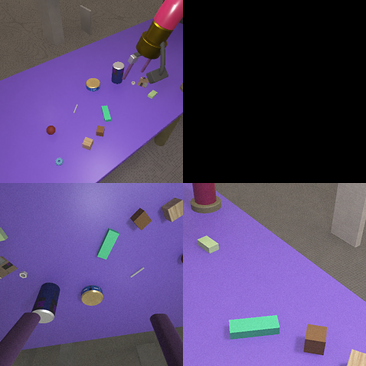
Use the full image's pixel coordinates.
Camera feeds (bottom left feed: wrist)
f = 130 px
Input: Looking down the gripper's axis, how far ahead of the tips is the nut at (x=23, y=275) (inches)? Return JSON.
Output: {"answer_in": 11}
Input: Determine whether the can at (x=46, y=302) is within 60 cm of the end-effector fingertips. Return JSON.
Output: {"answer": true}
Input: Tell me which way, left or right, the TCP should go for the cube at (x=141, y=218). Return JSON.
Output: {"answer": "right"}
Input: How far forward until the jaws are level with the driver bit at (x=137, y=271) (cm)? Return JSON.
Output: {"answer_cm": 35}
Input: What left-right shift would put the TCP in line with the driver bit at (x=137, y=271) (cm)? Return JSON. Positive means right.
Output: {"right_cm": 12}
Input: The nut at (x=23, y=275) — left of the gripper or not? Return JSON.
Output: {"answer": true}
